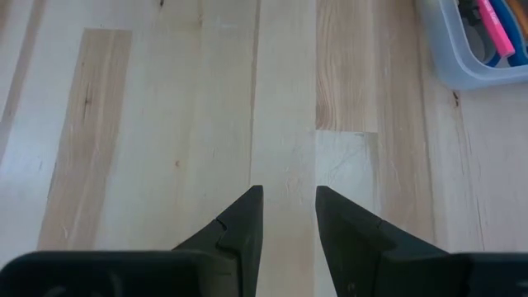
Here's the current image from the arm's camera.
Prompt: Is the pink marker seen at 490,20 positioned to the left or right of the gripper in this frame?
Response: Right

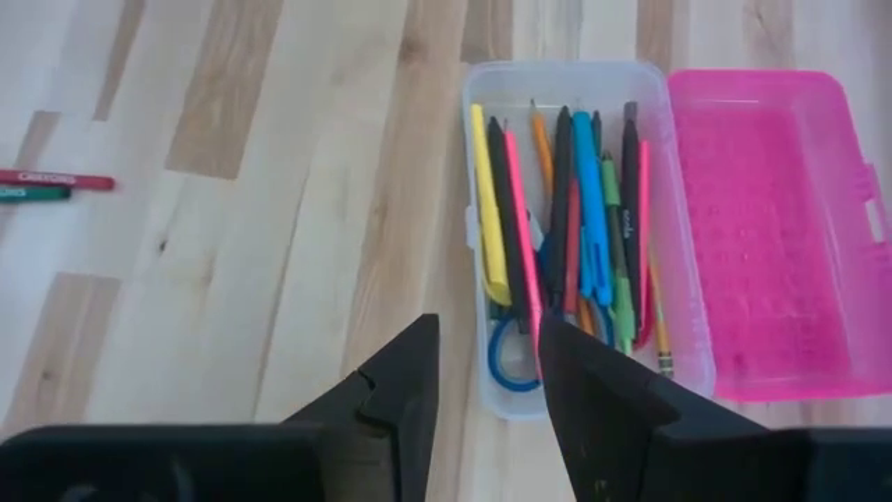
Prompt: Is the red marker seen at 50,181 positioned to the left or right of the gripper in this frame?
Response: Left

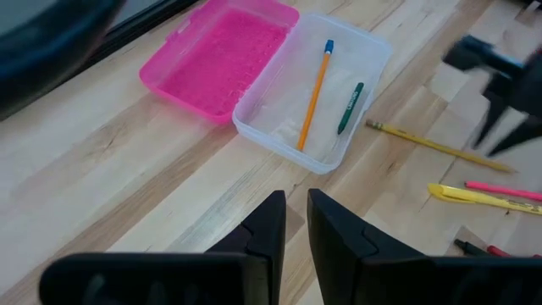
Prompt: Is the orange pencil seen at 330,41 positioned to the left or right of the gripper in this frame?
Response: Right

